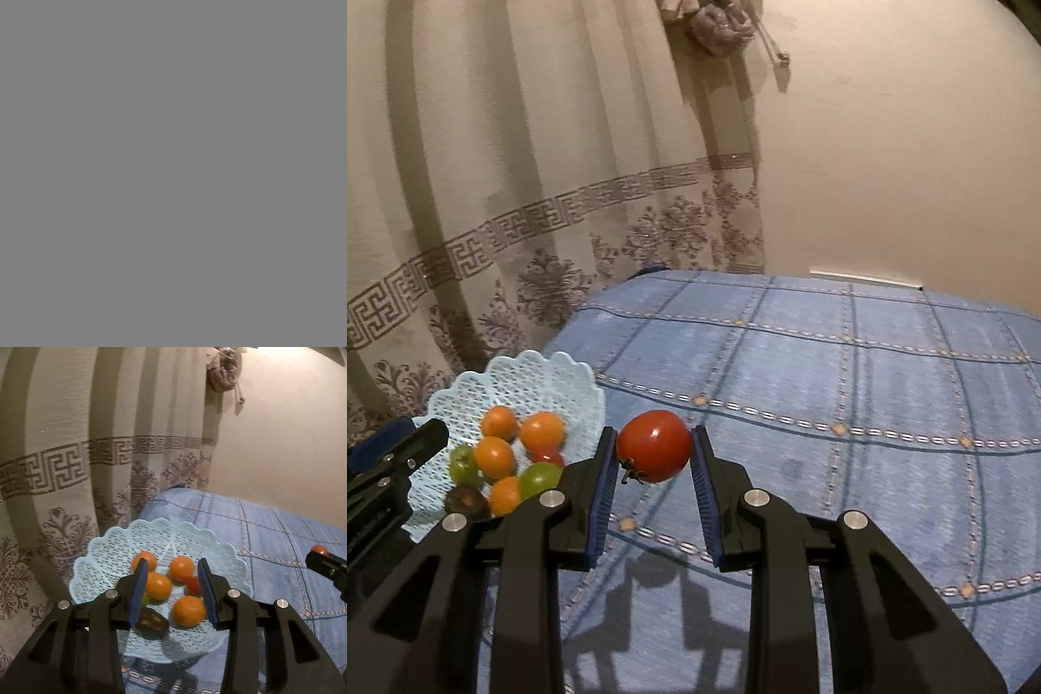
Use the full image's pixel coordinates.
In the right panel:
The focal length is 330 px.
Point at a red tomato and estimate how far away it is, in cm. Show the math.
Location: (653, 446)
Opposite edges: (646, 411), (661, 482)
Size in pixels = sqrt((661 - 646)^2 + (482 - 411)^2) = 73 px
Real size: about 2.6 cm
Depth = focal length * real size / size in pixels = 330 * 2.6 / 73 = 11.8 cm
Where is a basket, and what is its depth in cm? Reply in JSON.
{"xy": [530, 368], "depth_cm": 32.2}
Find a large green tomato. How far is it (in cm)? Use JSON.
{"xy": [541, 478], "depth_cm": 20.1}
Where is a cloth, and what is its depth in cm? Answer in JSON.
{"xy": [872, 400], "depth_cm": 24.6}
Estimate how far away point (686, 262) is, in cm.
74.0
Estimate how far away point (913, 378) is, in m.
0.25
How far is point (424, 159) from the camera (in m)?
0.25
